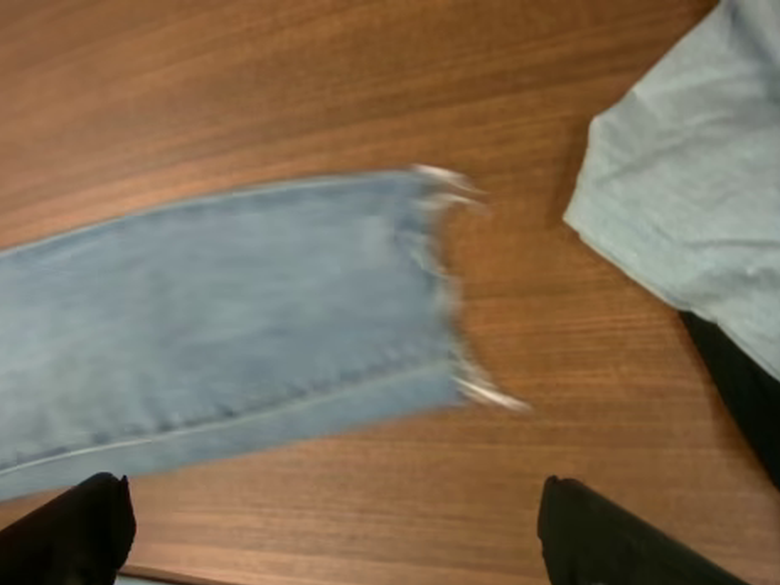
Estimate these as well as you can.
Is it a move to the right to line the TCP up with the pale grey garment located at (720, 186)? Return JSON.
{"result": true}

